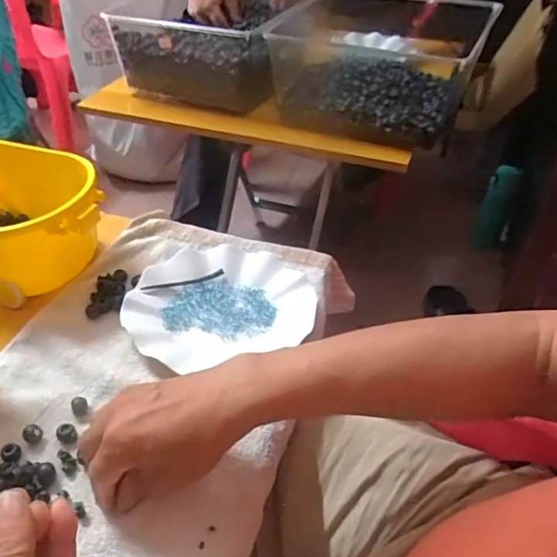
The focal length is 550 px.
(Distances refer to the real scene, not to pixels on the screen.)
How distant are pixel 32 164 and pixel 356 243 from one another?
985 millimetres

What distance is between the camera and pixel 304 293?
56.8 cm

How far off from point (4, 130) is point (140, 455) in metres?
1.46

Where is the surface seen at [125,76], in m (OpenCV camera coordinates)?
(-0.283, -0.369, 0.995)

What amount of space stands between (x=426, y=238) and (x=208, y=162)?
610 millimetres

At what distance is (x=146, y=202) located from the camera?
1795 millimetres

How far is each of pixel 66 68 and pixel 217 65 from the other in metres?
0.98

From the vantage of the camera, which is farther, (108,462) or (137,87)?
(137,87)

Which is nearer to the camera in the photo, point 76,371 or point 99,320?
point 76,371

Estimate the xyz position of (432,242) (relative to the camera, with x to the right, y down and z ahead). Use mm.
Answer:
(400, -93, 1517)

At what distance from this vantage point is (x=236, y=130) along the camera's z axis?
36.90 inches

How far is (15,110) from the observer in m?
1.50

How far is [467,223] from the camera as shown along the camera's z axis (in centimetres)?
150.6

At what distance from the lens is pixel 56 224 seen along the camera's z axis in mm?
515

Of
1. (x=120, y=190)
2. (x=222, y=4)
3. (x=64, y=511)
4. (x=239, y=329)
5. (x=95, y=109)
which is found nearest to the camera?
(x=64, y=511)

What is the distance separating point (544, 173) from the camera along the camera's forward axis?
144.0 centimetres

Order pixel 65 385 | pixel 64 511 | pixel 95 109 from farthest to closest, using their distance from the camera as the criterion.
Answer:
pixel 95 109 → pixel 65 385 → pixel 64 511

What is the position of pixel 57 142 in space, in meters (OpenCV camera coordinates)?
(-0.826, -0.505, 1.982)

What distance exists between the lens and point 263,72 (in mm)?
973

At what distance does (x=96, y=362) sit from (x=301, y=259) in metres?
0.26

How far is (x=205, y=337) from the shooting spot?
52.1 centimetres

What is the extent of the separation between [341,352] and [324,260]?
265 millimetres

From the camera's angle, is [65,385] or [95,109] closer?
[65,385]
